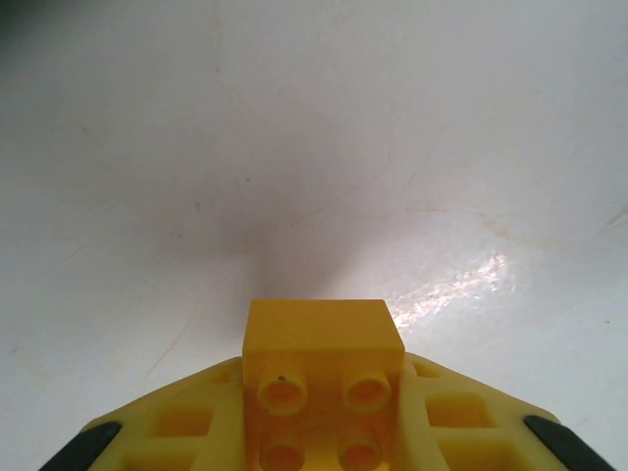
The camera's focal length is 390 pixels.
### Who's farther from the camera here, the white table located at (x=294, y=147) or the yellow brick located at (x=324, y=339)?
white table

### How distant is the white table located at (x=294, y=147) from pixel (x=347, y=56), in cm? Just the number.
3.1

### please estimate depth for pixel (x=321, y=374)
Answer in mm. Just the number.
73

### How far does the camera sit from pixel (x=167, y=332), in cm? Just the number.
13.3

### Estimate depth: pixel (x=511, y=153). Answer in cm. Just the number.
12.4

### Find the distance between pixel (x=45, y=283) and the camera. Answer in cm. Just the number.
12.7

